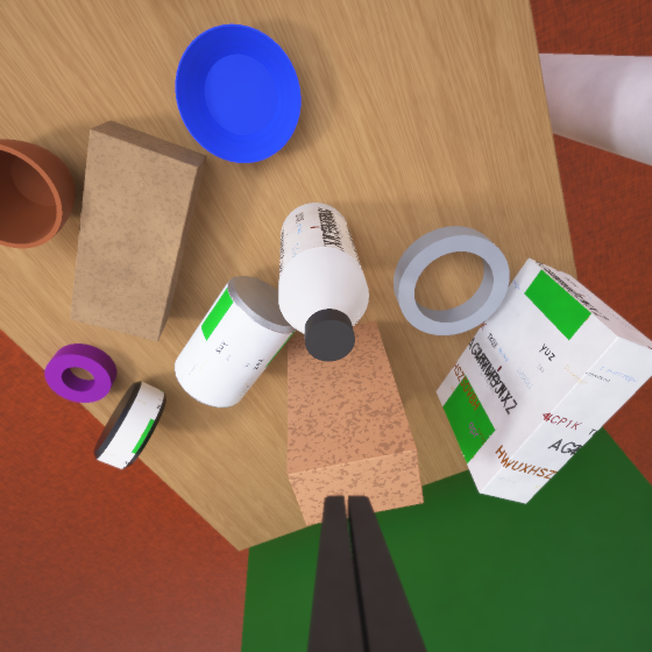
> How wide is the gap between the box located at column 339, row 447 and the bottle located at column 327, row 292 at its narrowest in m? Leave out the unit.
0.072
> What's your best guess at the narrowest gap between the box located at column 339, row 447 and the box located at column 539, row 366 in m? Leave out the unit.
0.076
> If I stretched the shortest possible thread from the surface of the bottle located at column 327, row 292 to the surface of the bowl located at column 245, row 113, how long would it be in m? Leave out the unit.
0.052
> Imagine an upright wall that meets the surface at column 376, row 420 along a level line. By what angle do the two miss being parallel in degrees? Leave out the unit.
0
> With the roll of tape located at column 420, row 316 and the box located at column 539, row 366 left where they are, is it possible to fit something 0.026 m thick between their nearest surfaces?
no
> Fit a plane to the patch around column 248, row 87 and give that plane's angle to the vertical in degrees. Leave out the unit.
90
